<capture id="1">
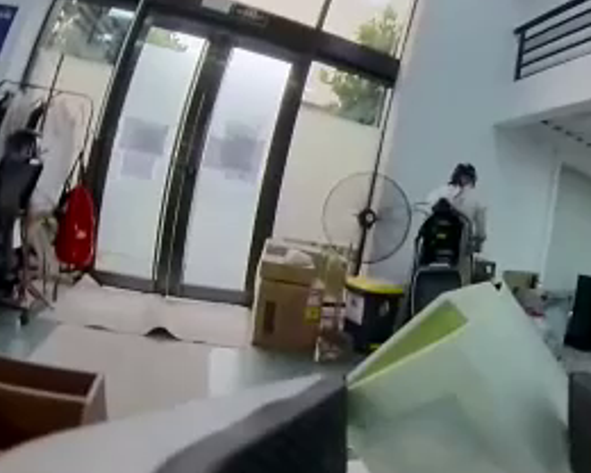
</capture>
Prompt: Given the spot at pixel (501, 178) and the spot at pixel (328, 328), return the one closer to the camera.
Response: the spot at pixel (328, 328)

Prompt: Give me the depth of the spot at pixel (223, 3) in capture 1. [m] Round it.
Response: about 3.0 metres

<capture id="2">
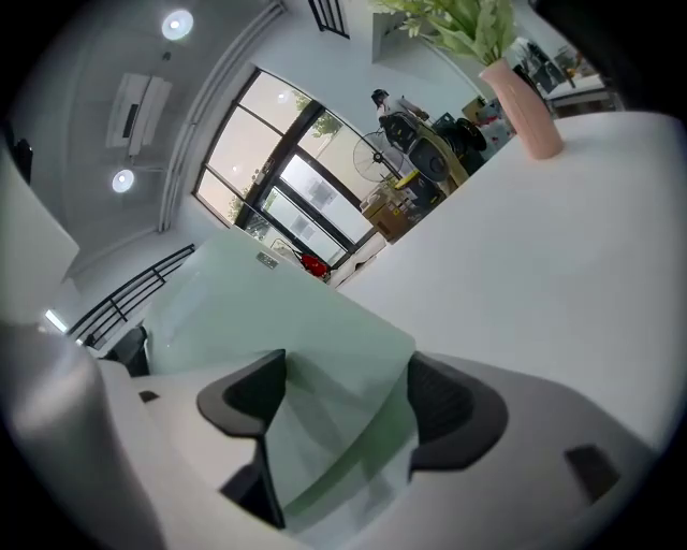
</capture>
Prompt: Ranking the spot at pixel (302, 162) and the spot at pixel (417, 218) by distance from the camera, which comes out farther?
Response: the spot at pixel (302, 162)

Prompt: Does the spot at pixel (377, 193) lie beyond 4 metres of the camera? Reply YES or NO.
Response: NO

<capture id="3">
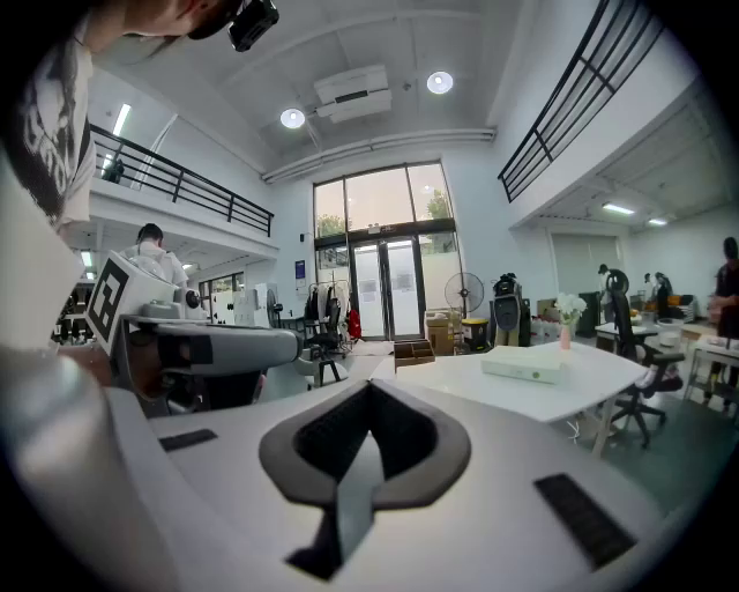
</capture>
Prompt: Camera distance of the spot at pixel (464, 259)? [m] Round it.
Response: about 3.4 metres

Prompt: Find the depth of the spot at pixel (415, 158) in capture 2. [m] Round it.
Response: about 1.3 metres

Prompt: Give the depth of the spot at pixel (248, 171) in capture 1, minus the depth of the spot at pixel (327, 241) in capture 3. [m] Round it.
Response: -0.9 metres

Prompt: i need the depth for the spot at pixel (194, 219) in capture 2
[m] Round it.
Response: about 3.3 metres

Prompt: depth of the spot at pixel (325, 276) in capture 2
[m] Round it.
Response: about 3.6 metres

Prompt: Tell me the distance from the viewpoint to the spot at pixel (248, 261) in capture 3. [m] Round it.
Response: about 4.5 metres

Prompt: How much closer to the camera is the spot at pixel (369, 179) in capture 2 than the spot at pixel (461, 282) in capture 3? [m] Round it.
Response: 0.9 metres

